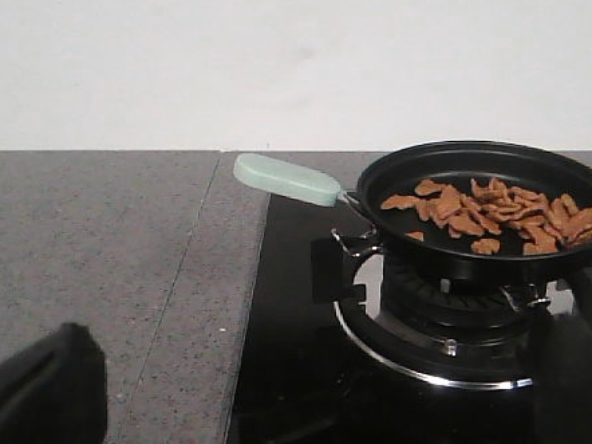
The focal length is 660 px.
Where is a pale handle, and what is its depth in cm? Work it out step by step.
Position in the image: (261, 172)
Opposite edges: (234, 164), (340, 194)
Size in the image = √((340 - 234)² + (194 - 164)²) = 110 px
Actual size ≈ 6.4 cm
Distance = focal length × actual size / size in the image = 660 × 6.4 / 110 = 38.4 cm
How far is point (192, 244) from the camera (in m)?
0.536
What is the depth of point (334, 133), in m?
0.691
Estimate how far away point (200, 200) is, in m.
0.600
